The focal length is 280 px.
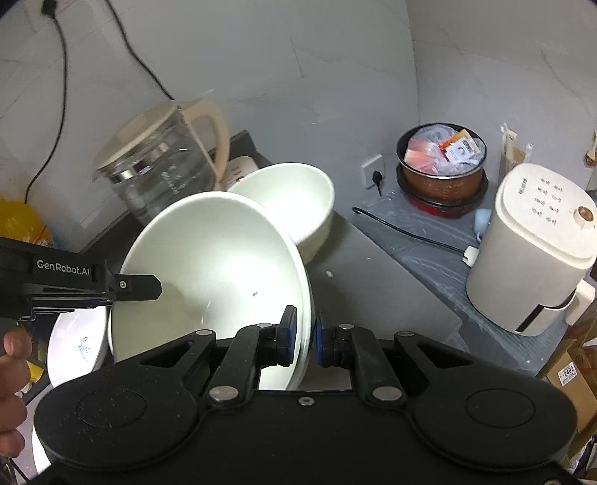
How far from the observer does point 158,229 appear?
0.16 meters

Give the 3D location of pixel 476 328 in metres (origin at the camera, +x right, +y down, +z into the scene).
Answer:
(0.329, 0.166, 0.452)

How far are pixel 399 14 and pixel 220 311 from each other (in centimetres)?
80.3

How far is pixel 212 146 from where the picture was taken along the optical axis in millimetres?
472

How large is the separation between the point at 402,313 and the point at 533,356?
0.37m

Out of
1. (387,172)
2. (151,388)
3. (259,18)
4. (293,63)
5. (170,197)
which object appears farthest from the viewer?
(387,172)

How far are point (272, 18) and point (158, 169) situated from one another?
1.231ft

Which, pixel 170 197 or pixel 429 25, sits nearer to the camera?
pixel 170 197

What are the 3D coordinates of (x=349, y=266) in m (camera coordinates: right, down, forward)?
(0.048, 0.026, 0.319)

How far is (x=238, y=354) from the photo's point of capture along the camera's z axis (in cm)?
7.3

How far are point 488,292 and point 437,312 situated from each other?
23.4cm

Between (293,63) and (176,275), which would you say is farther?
(293,63)

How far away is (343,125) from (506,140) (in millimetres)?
401

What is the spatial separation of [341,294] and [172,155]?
0.28 m

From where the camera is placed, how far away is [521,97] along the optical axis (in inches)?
17.14

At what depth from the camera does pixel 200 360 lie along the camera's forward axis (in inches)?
2.78

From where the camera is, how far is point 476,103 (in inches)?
22.20

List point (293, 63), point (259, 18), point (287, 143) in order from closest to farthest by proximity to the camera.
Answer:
point (259, 18), point (293, 63), point (287, 143)

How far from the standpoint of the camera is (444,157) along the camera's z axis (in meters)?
0.56

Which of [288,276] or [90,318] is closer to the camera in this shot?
[288,276]

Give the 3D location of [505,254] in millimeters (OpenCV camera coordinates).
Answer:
(288, 16, 328)

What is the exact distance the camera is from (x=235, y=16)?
367mm

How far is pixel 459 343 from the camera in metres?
0.48
